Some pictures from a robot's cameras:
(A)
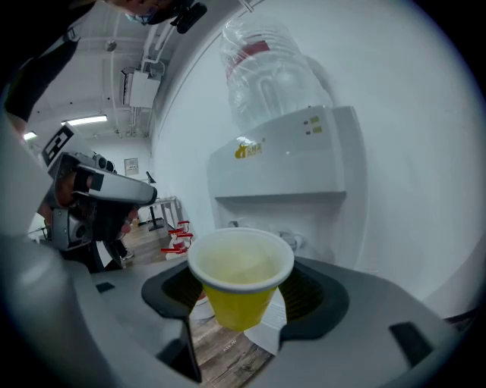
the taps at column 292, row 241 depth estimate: 6.9 inches
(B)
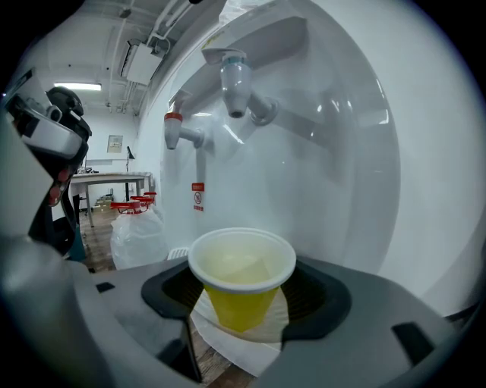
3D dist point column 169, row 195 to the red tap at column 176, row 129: 5.4 inches
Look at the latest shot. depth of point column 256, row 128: 3.9 inches
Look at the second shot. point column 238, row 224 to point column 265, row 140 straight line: 3.5 inches
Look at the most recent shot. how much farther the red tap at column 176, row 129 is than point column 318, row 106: 2.3 inches
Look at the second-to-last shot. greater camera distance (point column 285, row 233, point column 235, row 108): point column 235, row 108
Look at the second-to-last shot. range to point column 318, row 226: 5.5 inches
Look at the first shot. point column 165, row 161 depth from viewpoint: 62.7 inches
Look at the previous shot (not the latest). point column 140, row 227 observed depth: 98.6 inches
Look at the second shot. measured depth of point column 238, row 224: 4.8 inches
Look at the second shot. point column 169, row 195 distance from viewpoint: 8.1 inches
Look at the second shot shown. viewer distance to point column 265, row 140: 3.8 inches
